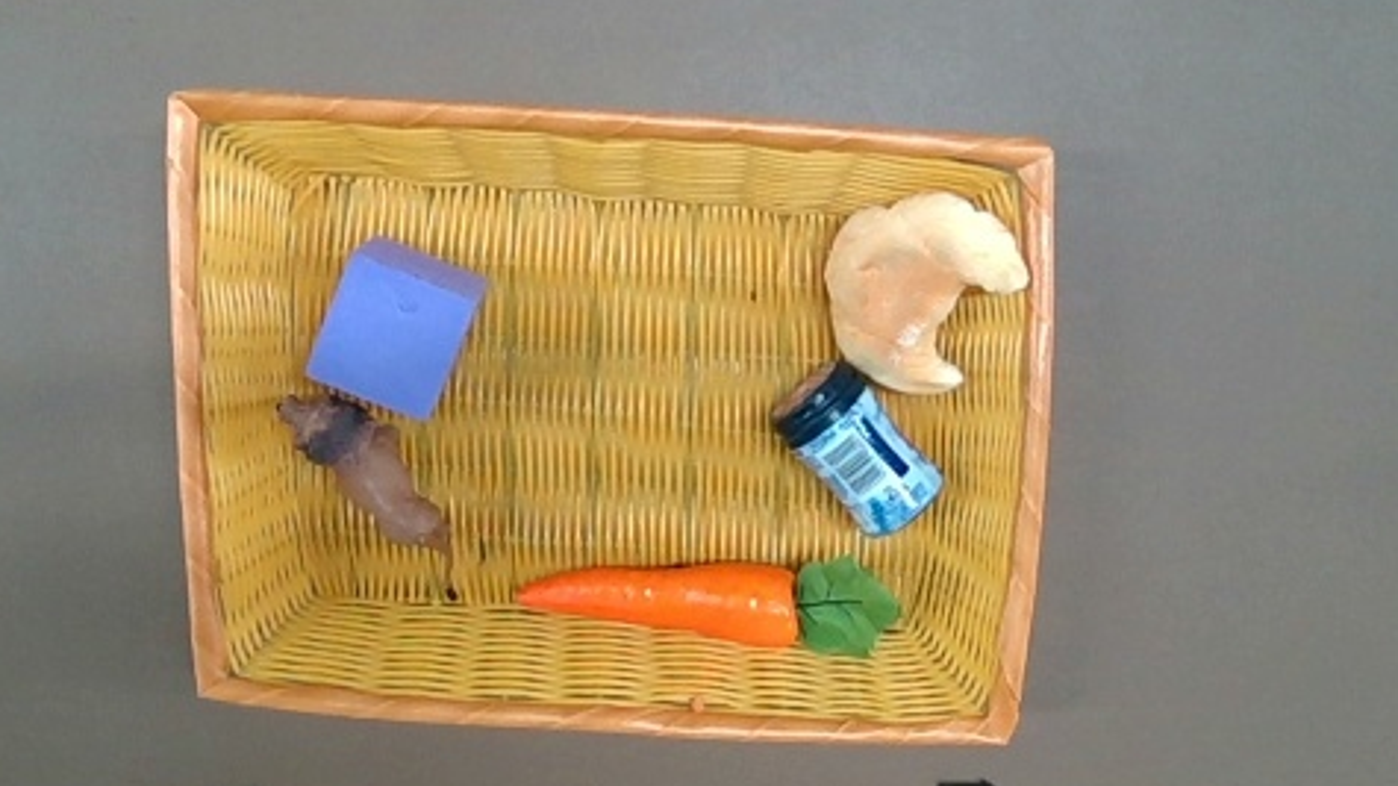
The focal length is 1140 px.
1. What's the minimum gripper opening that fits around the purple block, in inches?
A gripper closing on the purple block needs an opening of about 2.3 inches.
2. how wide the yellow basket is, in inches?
The width of the yellow basket is 15.6 inches.
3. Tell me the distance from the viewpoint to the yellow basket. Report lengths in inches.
The estimated depth of the yellow basket from the camera is 22.3 inches.
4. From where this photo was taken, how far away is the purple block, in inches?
The scene depth at the purple block is 20.1 inches.
